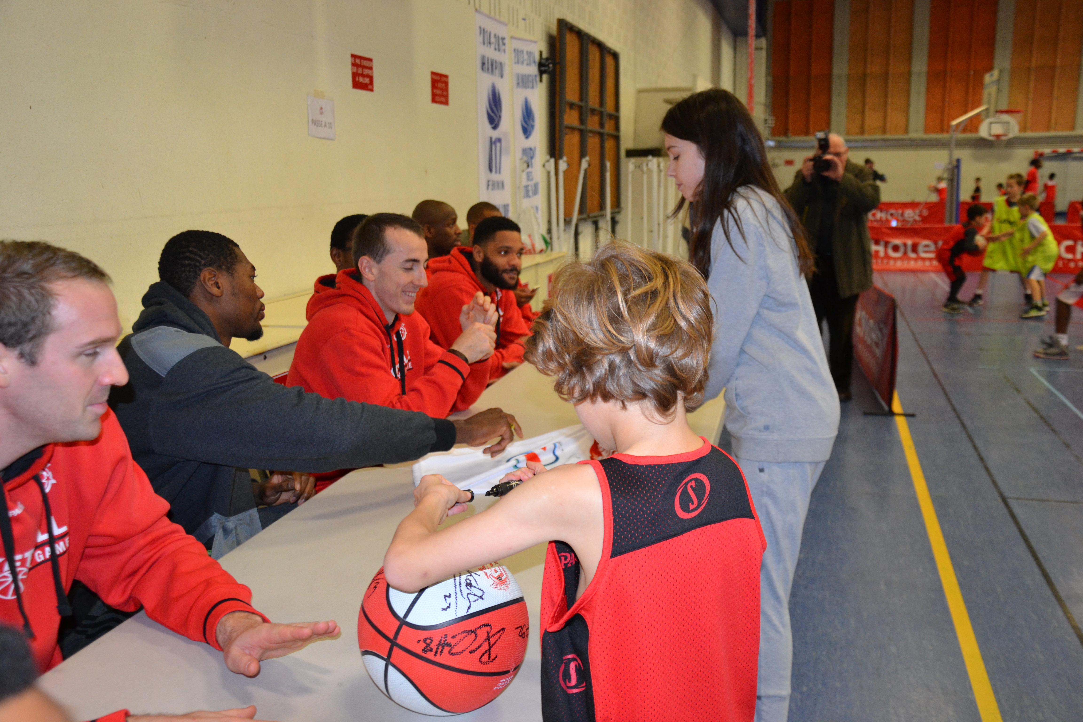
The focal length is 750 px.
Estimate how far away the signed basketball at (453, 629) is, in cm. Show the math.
Edge pixels: (358, 638), (528, 638)
Actual size ≈ 25.7 cm
Apparent size = 528 - 358 = 170 px
Depth = focal length * actual size / apparent size = 750 * 25.7 / 170 = 113.4 cm
